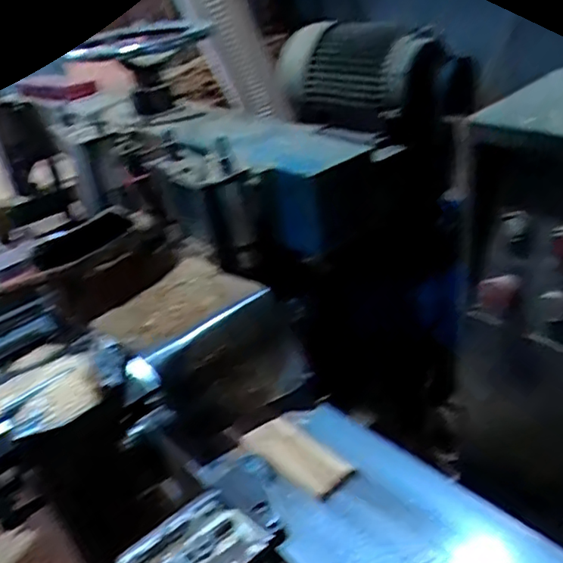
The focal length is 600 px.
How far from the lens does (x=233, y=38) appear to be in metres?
1.326

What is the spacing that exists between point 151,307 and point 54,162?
0.992m

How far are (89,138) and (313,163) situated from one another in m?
0.484

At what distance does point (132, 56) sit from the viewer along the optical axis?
1.125 metres

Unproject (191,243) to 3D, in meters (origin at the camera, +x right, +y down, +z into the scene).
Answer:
(-0.147, -0.062, 0.971)

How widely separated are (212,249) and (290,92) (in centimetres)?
39.8

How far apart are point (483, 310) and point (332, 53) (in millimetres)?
557

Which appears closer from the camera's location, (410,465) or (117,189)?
(410,465)

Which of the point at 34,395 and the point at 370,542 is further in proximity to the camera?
the point at 34,395

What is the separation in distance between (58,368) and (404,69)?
0.767 m

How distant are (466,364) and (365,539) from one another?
9.52 inches

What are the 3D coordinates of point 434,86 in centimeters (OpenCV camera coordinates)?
(23.8, -30.3, 92.9)

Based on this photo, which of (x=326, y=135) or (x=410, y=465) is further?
(x=326, y=135)

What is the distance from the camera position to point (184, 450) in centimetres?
89.8

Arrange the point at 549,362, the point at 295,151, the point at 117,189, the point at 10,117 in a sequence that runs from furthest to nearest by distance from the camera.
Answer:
the point at 10,117 > the point at 117,189 > the point at 295,151 > the point at 549,362

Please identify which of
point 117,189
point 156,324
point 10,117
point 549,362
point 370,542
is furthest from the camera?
point 10,117

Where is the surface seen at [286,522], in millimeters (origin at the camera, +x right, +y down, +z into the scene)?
(6, 296, 734)

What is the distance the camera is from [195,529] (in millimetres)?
740

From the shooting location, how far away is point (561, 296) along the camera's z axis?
0.582 metres

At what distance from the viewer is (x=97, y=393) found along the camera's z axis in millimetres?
989

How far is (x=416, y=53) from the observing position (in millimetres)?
938

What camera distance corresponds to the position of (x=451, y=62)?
0.914m

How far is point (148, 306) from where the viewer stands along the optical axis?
2.831 ft
